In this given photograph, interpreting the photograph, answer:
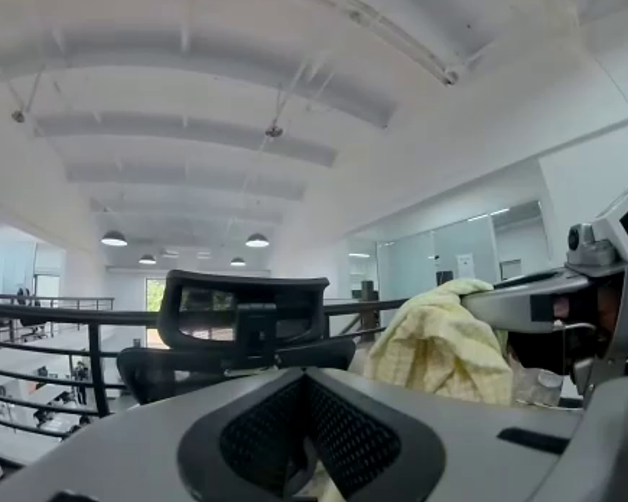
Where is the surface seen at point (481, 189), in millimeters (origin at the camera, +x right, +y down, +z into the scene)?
(2171, -806, 2426)

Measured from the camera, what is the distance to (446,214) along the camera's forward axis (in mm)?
3487

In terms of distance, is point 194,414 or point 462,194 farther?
point 462,194

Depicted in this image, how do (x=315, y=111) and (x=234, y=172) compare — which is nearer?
(x=315, y=111)

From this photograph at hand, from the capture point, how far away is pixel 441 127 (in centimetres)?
237.4

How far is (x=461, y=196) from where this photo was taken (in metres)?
2.697

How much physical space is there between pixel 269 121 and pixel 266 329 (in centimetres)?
352.2

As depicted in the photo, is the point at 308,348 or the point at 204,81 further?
the point at 204,81

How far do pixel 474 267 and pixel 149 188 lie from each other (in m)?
6.628

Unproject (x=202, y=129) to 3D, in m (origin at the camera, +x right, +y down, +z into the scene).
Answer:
(-1.755, -1.982, 3.011)

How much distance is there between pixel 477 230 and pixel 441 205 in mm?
1185

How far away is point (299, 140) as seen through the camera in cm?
351.5

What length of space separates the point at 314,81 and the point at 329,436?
3.172m

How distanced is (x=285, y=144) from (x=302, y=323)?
373.9cm

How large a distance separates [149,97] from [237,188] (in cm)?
245.1

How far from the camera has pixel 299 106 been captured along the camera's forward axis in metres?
2.759

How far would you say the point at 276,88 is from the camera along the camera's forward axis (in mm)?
2342

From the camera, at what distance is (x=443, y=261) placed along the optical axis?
13.295 ft

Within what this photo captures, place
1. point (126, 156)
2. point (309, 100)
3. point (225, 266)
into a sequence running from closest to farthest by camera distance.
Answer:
point (309, 100)
point (126, 156)
point (225, 266)

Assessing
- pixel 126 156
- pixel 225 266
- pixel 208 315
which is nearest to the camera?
pixel 208 315

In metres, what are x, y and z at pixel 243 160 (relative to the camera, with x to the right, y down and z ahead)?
(-1.311, -1.709, 3.821)

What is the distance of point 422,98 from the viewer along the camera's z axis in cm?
251.1

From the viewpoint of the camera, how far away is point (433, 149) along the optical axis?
250.8 centimetres
